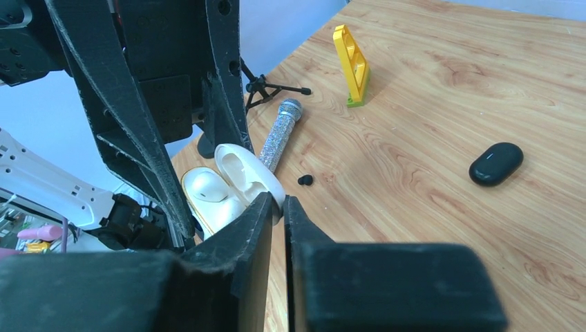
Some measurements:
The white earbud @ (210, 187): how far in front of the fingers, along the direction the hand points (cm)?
approximately 1.2 centimeters
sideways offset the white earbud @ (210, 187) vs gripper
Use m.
left 0.038 meters
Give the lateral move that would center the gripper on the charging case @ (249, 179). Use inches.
left 0.6 inches
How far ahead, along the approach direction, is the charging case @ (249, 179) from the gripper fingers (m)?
approximately 0.015 meters
